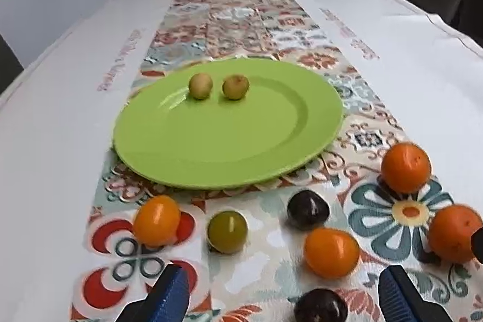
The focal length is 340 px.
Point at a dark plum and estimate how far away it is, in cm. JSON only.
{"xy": [321, 310], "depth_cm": 16.6}
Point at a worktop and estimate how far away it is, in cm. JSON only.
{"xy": [13, 167], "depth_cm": 28.9}
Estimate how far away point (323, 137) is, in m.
0.272
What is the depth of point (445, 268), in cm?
20.3
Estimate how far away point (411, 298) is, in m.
0.093
